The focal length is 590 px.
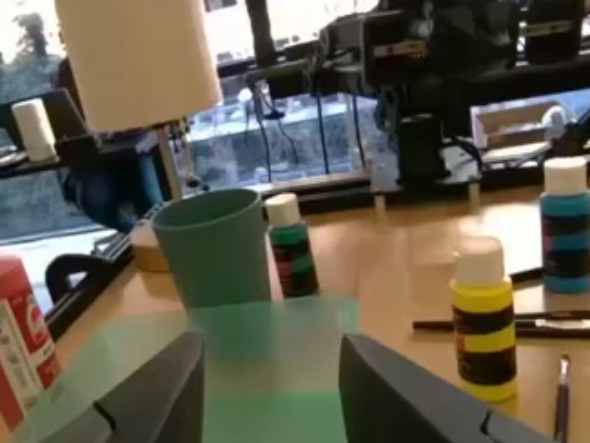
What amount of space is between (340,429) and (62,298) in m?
0.376

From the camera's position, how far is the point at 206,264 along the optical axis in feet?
1.347

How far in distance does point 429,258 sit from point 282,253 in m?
0.156

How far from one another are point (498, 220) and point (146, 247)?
0.385 meters

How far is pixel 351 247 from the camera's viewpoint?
2.107 feet

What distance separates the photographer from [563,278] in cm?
47.4

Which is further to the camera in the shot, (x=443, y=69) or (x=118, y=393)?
(x=443, y=69)

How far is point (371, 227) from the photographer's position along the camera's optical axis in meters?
0.684

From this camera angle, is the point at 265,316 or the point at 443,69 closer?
the point at 265,316

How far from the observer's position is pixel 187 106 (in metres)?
0.622

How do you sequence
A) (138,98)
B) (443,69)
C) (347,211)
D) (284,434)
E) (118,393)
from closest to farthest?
(118,393) < (284,434) < (443,69) < (138,98) < (347,211)

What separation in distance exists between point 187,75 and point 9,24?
335.2 cm

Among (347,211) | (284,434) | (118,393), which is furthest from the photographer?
(347,211)

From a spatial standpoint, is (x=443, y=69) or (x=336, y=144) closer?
(x=443, y=69)

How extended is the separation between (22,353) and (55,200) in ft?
11.804

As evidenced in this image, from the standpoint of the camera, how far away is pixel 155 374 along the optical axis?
8.2 cm

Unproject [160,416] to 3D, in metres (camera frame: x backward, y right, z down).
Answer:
(-0.069, -0.016, 0.024)

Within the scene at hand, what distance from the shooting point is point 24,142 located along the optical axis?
2.155 meters

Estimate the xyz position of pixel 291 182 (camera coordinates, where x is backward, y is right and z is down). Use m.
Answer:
(-0.876, -0.008, -0.056)

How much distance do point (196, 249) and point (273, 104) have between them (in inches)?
36.24

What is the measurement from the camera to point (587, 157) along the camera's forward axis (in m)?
0.715

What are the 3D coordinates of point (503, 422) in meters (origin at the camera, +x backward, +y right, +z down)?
(-0.074, 0.025, 0.024)

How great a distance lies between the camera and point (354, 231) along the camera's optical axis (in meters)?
0.682
